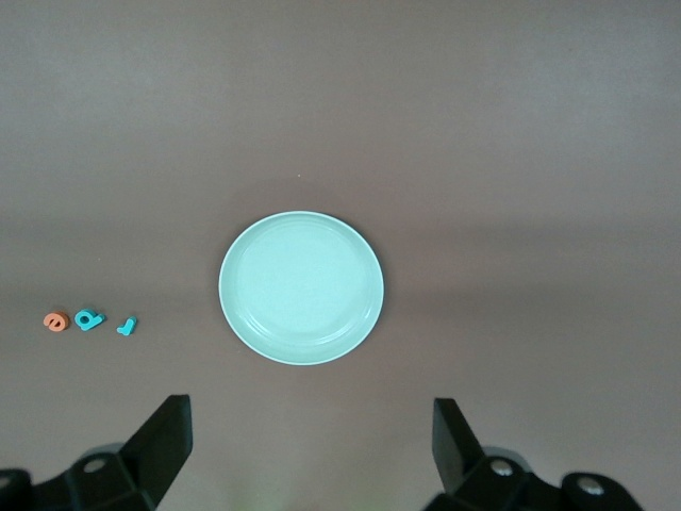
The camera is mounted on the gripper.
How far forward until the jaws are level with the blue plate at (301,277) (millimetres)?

352 millimetres

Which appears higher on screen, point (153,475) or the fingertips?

the fingertips

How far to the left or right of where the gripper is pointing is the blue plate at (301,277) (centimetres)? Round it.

4 centimetres to the left

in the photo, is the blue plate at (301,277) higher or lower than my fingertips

higher

